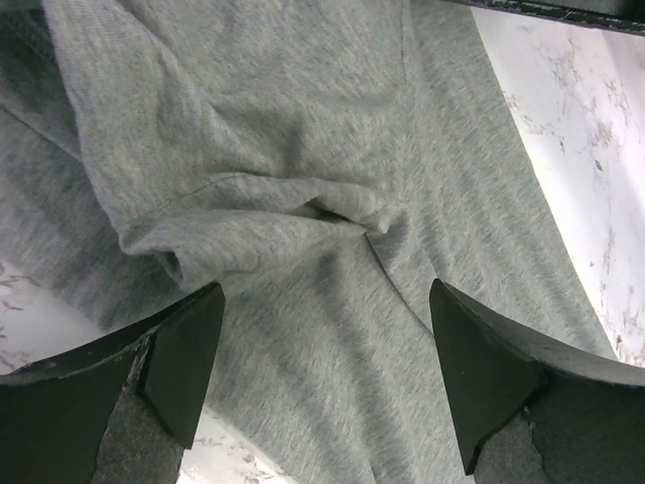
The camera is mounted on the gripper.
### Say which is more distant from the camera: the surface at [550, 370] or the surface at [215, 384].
surface at [215, 384]

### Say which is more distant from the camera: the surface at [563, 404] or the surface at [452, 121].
surface at [452, 121]

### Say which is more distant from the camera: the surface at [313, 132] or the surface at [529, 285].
surface at [529, 285]

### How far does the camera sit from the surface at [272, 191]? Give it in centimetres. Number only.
14.3

